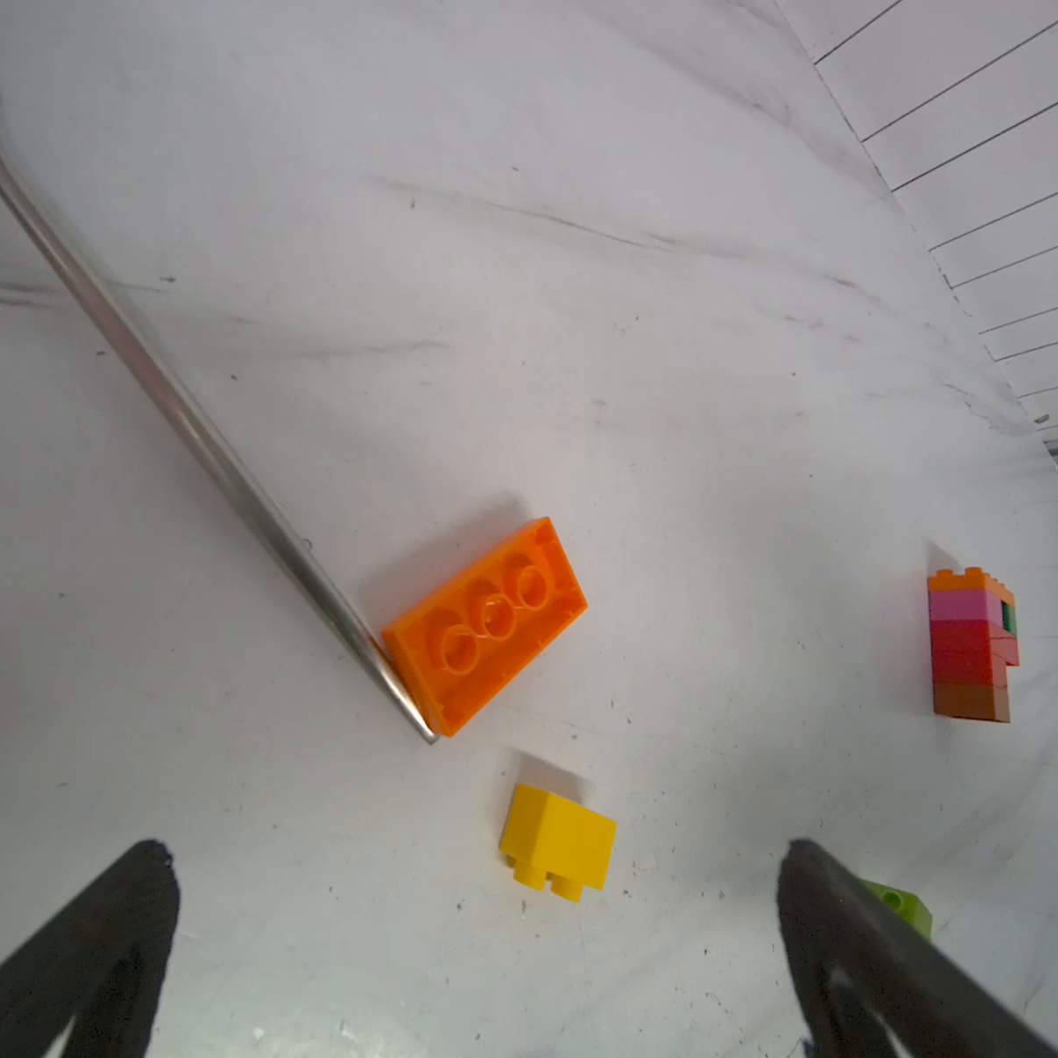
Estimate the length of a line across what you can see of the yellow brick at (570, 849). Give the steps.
True size ≈ 3.4 cm
Edge pixels: (505, 829), (609, 861)
Apparent size = √((609 - 505)² + (861 - 829)²) = 109 px
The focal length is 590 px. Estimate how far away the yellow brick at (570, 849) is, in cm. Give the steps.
Depth = focal length · true size / apparent size = 590 · 3.4 / 109 = 18.4 cm
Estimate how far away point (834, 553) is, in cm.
33.6
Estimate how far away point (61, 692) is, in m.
0.12
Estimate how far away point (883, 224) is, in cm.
45.7
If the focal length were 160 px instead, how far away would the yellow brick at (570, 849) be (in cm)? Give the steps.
Depth = focal length · true size / apparent size = 160 · 3.4 / 109 = 5.0 cm
